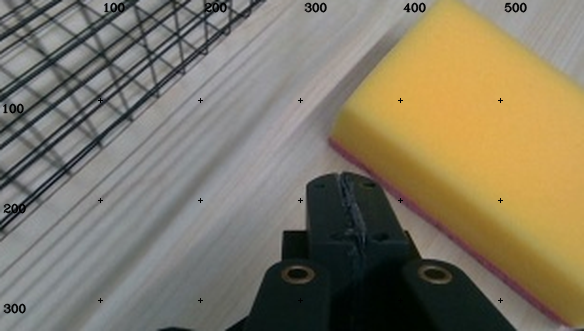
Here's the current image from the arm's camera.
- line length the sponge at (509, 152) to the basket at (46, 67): 158 millimetres.
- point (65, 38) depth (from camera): 162 millimetres.
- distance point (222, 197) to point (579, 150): 124 millimetres.
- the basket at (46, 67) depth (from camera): 142 millimetres.
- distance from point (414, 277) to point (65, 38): 158 millimetres.
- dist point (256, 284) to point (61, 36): 121 millimetres.
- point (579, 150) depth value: 137 millimetres.
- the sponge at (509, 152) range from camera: 133 millimetres.
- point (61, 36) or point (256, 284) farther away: Point (61, 36).
